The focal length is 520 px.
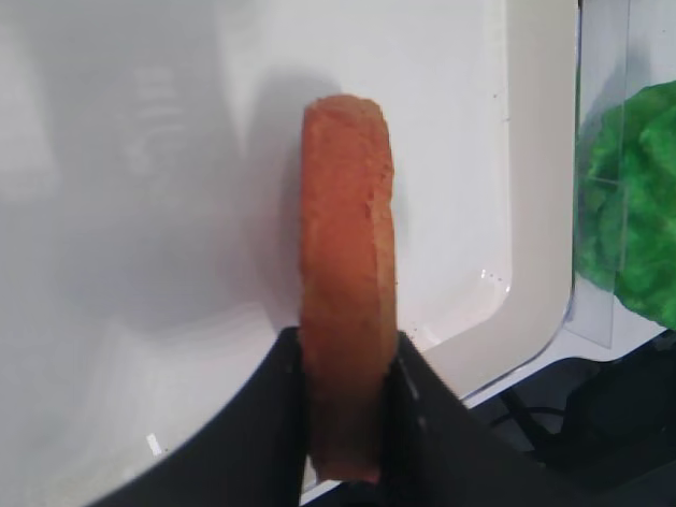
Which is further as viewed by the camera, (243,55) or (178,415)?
(178,415)

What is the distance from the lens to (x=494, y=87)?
0.194 m

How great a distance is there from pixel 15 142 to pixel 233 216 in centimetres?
6.0

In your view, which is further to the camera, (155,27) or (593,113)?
(593,113)

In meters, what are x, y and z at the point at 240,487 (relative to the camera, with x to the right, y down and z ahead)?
(-0.011, 0.027, 0.063)

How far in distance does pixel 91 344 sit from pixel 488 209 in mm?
151

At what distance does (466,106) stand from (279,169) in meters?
0.076

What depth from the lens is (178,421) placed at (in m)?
0.180

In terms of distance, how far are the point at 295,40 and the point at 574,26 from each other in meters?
0.095

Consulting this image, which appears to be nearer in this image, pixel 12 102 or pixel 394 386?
pixel 394 386

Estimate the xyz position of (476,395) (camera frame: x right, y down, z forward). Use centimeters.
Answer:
(5.5, 5.6, 21.2)

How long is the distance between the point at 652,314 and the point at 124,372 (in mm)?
223

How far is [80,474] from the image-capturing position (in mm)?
169

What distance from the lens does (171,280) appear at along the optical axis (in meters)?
0.161

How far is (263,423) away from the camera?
8.0 centimetres

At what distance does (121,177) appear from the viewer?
145 mm

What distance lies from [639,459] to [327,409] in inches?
14.87

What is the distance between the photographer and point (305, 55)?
157mm

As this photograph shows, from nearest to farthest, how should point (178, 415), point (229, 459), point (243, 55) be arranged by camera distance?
1. point (229, 459)
2. point (243, 55)
3. point (178, 415)

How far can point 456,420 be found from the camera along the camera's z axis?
3.17 inches

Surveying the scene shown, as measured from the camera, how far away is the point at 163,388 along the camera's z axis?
17.3 centimetres

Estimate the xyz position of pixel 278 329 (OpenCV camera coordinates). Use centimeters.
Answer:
(-2.1, 2.6, 18.5)

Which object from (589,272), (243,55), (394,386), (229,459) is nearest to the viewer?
(229,459)
